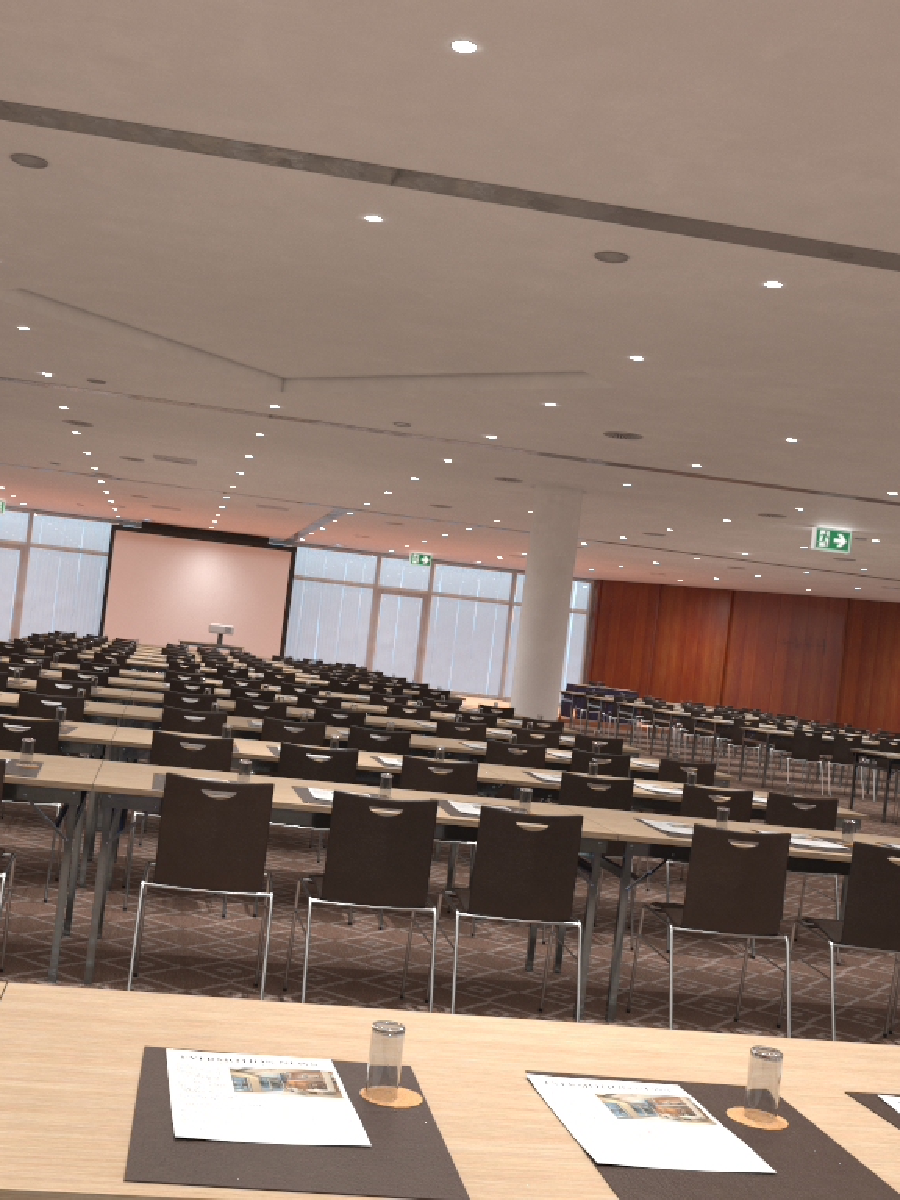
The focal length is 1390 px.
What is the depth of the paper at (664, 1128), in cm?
226.0
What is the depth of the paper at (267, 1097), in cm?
217.5
